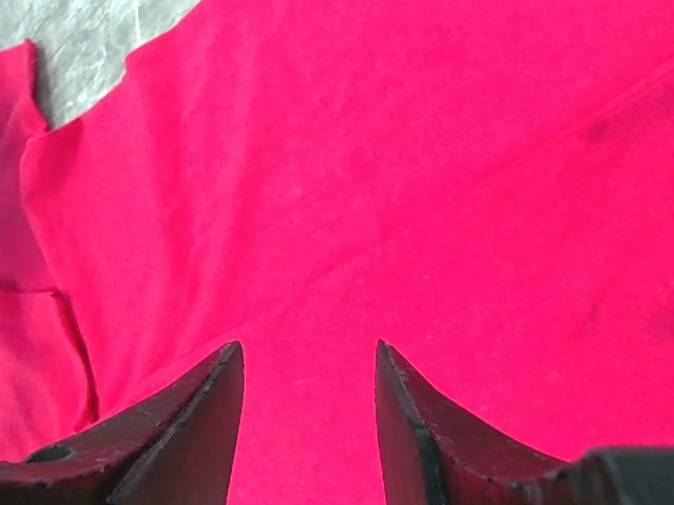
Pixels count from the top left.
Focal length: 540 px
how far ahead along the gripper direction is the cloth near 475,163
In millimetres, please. About 120 mm, forward only.
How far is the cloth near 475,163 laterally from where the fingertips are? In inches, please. About 2.8 in to the right, I think.
